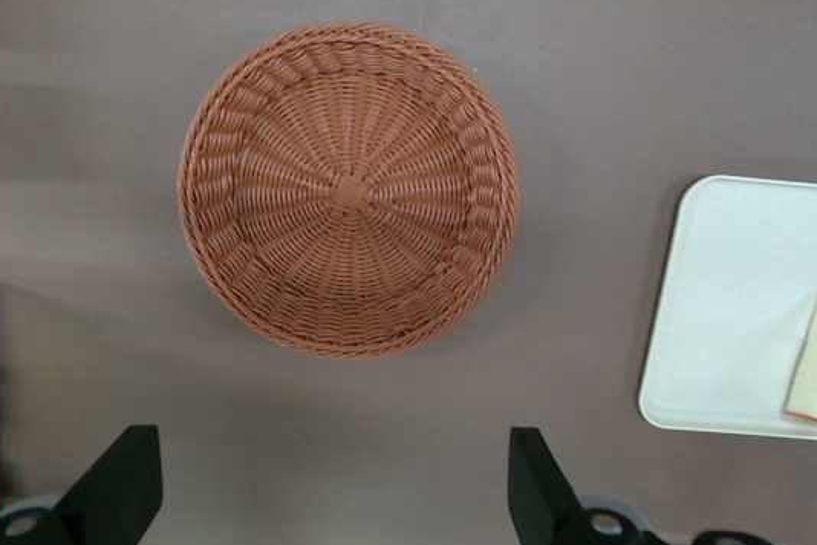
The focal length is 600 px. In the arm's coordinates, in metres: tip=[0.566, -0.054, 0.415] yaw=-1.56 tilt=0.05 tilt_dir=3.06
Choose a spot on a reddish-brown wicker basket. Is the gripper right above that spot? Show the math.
Reddish-brown wicker basket: at (351, 179)
Where the gripper would land: (369, 209)
Gap right in the picture: about -0.017 m
Gap up in the picture: about 0.027 m
Picture right, in the arm's axes = (cos(yaw), sin(yaw)) = (cos(-1.56), sin(-1.56)) = (0.011, -1.000)
Picture up, in the arm's axes = (-sin(yaw), cos(yaw)) = (1.000, 0.011)
Move = gap right * picture right + gap up * picture up = -0.017 * (0.011, -1.000) + 0.027 * (1.000, 0.011) = (0.027, 0.017) m
Goal = tip + move = (0.566, -0.054) + (0.027, 0.017) = (0.593, -0.037) m
Length of the move = sqrt(0.027^2 + 0.017^2) = 0.032 m
Lined up (within 0.02 m)? 0.032 >= 0.02, so no
